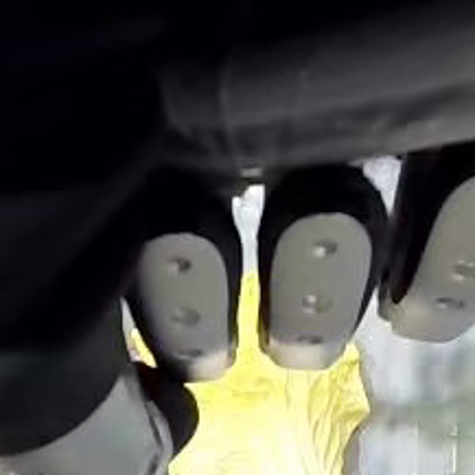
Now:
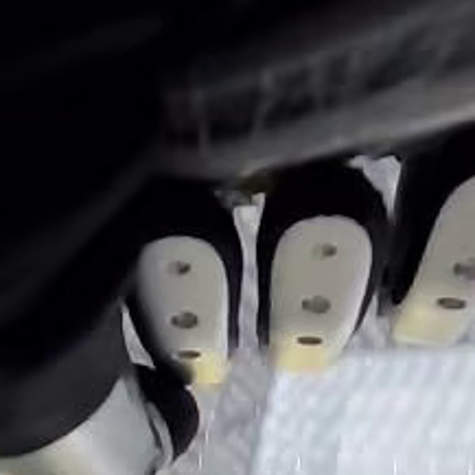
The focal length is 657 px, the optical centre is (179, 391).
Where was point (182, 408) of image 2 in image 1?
on the gripper
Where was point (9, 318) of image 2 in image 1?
on the gripper
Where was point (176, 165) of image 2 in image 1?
on the gripper
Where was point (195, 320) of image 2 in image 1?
on the gripper
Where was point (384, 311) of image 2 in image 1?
on the gripper
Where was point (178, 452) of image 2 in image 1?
on the gripper
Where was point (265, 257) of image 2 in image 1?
on the gripper
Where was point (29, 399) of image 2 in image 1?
on the gripper
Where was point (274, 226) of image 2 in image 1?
on the gripper
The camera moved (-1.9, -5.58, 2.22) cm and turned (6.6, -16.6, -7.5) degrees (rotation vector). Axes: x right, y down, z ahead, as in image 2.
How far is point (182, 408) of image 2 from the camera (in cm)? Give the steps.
Same point in image 1: it moves with the camera, so can't triangulate
Depth ~ 11.6 cm
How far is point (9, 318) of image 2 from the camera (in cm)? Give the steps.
Same point in image 1: it moves with the camera, so can't triangulate
Depth ~ 6.6 cm
